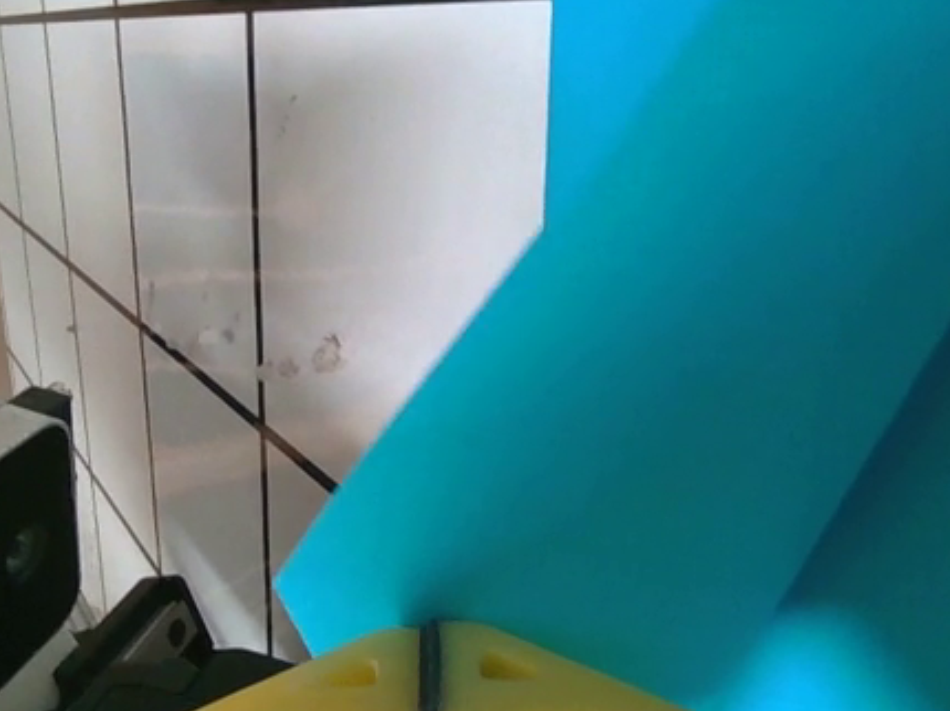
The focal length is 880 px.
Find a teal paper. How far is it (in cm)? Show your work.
Pixel: (613, 480)
Endpoints: (614, 156), (908, 382)
Apparent size = sqrt((908 - 614)^2 + (382 - 156)^2) = 371 px
True size: about 3.6 cm
Depth = focal length * true size / apparent size = 880 * 3.6 / 371 = 8.5 cm
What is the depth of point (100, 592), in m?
0.44
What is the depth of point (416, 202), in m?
0.15
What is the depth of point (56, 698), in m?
0.17
